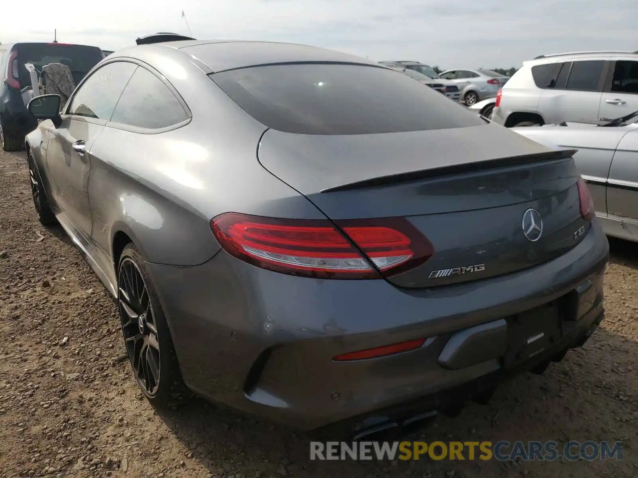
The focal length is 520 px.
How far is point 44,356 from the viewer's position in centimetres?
271

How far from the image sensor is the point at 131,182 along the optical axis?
2.14 meters

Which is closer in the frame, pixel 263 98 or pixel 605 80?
pixel 263 98

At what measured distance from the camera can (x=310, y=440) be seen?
2115mm

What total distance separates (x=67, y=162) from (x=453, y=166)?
7.93 ft

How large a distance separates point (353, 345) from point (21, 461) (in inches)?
58.3

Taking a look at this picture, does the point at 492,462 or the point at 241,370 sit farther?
the point at 492,462

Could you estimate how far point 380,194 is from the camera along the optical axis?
1.53 m

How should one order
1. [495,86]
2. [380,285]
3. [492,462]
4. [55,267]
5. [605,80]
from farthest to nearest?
[495,86]
[605,80]
[55,267]
[492,462]
[380,285]

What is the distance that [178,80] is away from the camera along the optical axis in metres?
2.25

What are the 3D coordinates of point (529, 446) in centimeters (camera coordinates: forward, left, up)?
(210, -84, -83)

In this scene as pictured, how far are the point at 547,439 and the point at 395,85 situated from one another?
67.4 inches

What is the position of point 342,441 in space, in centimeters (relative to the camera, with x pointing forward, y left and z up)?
(189, -8, -73)

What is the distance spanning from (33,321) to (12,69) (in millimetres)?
6807

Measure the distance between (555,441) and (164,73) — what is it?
230 centimetres

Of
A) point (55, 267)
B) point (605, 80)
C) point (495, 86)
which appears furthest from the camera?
point (495, 86)

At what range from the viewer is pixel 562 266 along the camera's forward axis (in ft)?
6.02

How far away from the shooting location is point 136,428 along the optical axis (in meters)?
2.20

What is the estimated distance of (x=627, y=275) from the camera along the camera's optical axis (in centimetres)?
362

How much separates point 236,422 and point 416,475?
30.4 inches

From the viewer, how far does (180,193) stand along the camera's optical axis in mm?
1811

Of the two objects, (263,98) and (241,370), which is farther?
(263,98)

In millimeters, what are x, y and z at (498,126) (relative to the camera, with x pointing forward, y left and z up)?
(2305, -791, 494)
